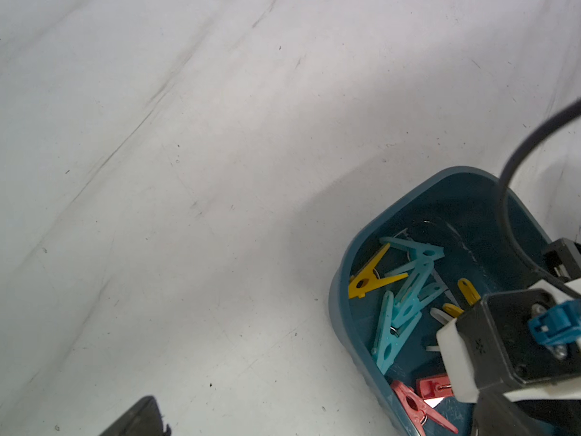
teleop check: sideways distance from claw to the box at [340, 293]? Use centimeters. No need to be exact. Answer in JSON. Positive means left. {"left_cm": -2}
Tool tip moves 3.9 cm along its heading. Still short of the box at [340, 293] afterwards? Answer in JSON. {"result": true}
